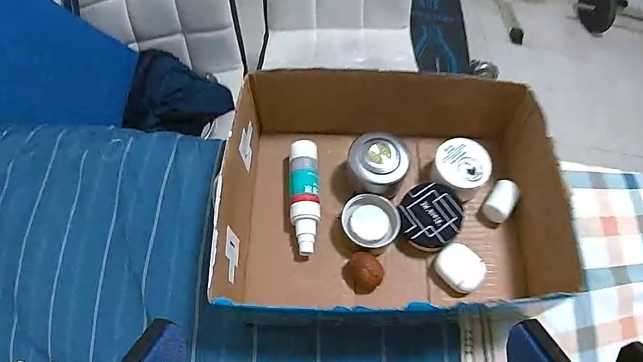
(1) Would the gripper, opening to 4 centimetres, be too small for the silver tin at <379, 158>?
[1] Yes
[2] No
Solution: 1
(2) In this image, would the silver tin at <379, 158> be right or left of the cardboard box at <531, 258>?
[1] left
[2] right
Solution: 1
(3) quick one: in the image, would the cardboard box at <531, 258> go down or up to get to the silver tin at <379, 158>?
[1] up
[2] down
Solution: 1
